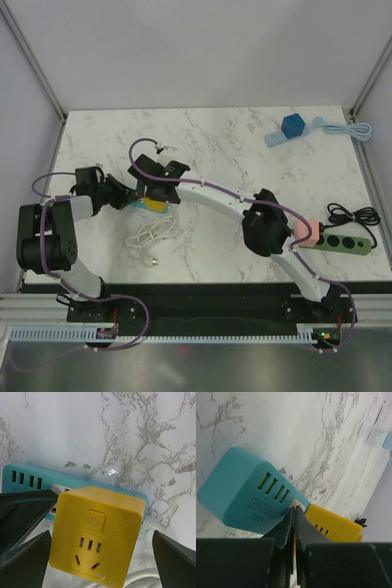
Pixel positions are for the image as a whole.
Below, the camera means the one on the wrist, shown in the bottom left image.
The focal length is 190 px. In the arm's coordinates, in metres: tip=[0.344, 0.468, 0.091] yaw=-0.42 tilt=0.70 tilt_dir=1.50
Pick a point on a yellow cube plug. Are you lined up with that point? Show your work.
Yellow cube plug: pixel (97, 534)
Spot straight below the gripper: (100, 536)
Offset right in the picture ≈ 0.003 m
Offset up in the picture ≈ 0.009 m
Picture right, in the arm's axes = (cos(yaw), sin(yaw)) = (cos(-0.42), sin(-0.42)) = (0.913, -0.408)
Picture up, in the arm's axes = (-sin(yaw), cos(yaw)) = (0.408, 0.913)
Move = offset right * picture right + offset up * picture up = 0.003 * (0.913, -0.408) + 0.009 * (0.408, 0.913) = (0.006, 0.007) m
New position = tip + move = (0.344, 0.468) + (0.006, 0.007) = (0.350, 0.475) m
Length of the move = sqrt(0.006^2 + 0.007^2) = 0.009 m
Lined up (within 0.02 m)? 0.009 < 0.02, so yes
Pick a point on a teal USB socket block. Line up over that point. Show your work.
Teal USB socket block: pixel (28, 480)
Spot straight below the gripper: (100, 536)
Offset right in the picture ≈ -0.091 m
Offset up in the picture ≈ 0.039 m
Picture right, in the arm's axes = (cos(yaw), sin(yaw)) = (cos(-0.42), sin(-0.42)) = (0.913, -0.408)
Picture up, in the arm's axes = (-sin(yaw), cos(yaw)) = (0.408, 0.913)
Move = offset right * picture right + offset up * picture up = -0.091 * (0.913, -0.408) + 0.039 * (0.408, 0.913) = (-0.067, 0.073) m
New position = tip + move = (0.344, 0.468) + (-0.067, 0.073) = (0.277, 0.541) m
Length of the move = sqrt((-0.067)^2 + 0.073^2) = 0.099 m
Lined up already (within 0.02 m)? 0.099 >= 0.02, so no
